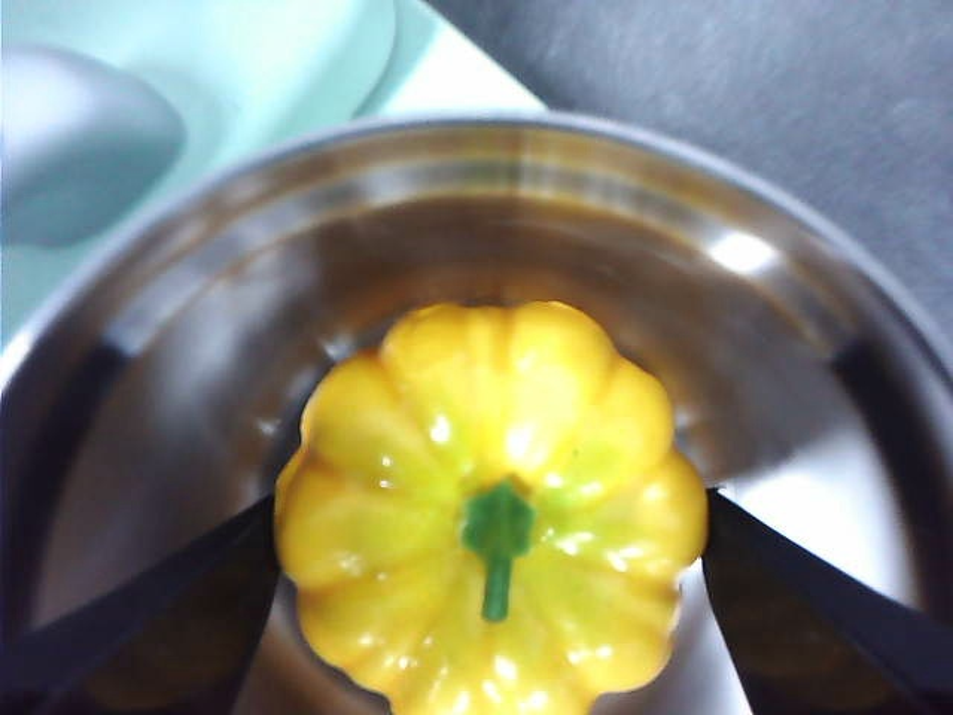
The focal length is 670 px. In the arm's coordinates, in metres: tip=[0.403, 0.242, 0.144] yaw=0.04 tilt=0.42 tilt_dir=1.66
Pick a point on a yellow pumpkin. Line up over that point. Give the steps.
Yellow pumpkin: at (492, 493)
Spot straight below the gripper: (493, 516)
Gap right in the image: about -0.001 m
Gap up in the image: about 0.008 m
Image right, in the arm's axes = (cos(yaw), sin(yaw)) = (cos(0.04), sin(0.04)) = (0.999, 0.040)
Image up, in the arm's axes = (-sin(yaw), cos(yaw)) = (-0.040, 0.999)
Move = gap right * image right + gap up * image up = -0.001 * (0.999, 0.040) + 0.008 * (-0.040, 0.999) = (-0.001, 0.008) m
Target = tip + move = (0.403, 0.242) + (-0.001, 0.008) = (0.402, 0.250) m
Length of the move = sqrt((-0.001)^2 + 0.008^2) = 0.008 m
Lined up to begin with (within 0.02 m)? 0.008 < 0.02, so yes
